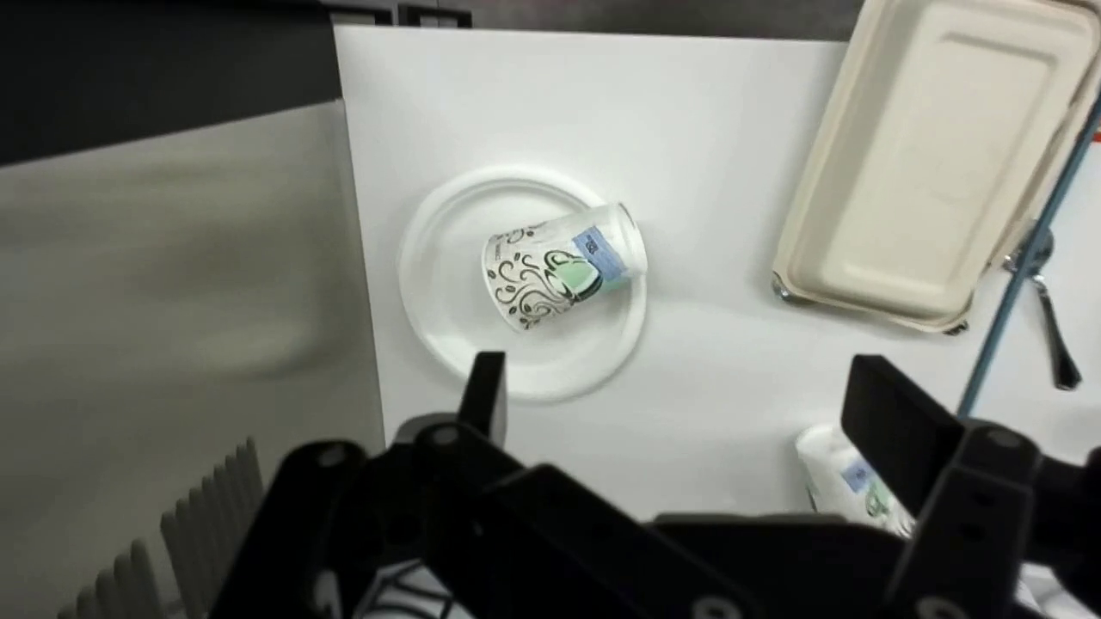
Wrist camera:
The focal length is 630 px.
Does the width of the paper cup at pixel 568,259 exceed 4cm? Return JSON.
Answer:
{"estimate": true}
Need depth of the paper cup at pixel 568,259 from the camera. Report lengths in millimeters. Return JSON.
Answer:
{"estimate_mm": 522}
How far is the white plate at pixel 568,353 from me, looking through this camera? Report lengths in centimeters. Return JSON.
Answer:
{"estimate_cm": 60}
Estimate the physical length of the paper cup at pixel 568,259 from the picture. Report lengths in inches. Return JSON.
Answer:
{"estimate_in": 5}
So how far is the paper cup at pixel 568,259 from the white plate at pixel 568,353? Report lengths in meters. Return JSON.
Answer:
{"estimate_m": 0.11}
